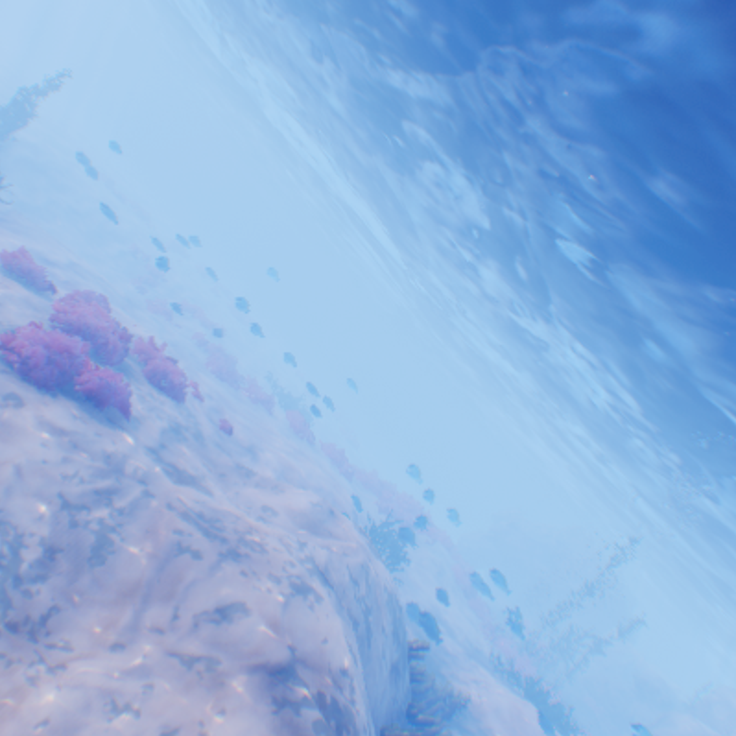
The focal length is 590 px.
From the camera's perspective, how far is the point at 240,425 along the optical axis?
18112 millimetres

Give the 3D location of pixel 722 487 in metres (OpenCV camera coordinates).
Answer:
(13.15, 4.29, 23.28)

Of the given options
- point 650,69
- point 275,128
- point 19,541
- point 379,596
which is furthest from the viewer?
point 275,128

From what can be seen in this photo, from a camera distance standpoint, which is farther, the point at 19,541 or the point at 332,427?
the point at 332,427

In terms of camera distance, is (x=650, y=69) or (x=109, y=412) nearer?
(x=650, y=69)

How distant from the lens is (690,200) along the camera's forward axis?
11601 mm

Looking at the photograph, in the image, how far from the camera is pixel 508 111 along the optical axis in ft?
47.6

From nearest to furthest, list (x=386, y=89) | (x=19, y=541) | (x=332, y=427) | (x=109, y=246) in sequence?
(x=19, y=541) → (x=386, y=89) → (x=109, y=246) → (x=332, y=427)

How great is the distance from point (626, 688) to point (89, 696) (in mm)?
38570

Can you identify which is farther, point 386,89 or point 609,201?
point 386,89

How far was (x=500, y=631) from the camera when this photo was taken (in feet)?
116

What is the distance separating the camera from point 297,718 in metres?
6.54

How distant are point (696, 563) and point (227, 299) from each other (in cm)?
4053

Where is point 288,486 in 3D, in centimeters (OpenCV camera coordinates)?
(-185, 262, 1391)

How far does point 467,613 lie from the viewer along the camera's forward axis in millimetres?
29906

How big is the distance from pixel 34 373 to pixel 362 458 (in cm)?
4469

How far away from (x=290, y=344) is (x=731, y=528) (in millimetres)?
57695

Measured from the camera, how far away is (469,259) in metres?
27.8

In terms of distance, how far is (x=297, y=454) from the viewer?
66.8ft

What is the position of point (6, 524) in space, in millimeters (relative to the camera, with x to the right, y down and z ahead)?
(-4343, 1834, 7172)

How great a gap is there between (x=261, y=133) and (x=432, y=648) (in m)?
48.3

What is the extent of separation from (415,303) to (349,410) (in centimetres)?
2983

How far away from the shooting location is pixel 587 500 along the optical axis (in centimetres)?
5638
